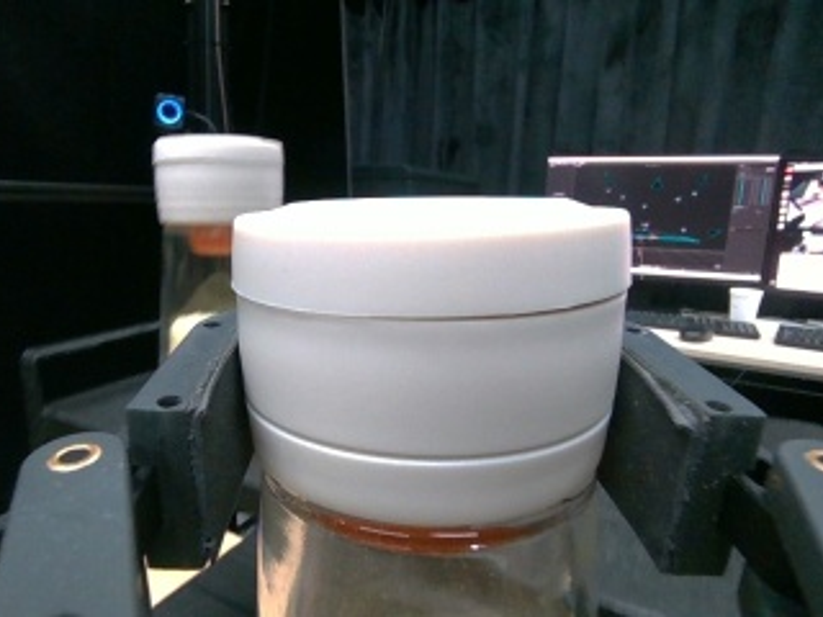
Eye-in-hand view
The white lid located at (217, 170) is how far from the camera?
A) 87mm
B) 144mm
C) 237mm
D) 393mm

C

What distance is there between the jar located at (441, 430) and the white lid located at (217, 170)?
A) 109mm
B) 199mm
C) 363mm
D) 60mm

B

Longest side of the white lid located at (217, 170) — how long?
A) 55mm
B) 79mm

A

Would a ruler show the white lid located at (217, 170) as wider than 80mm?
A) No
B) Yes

A

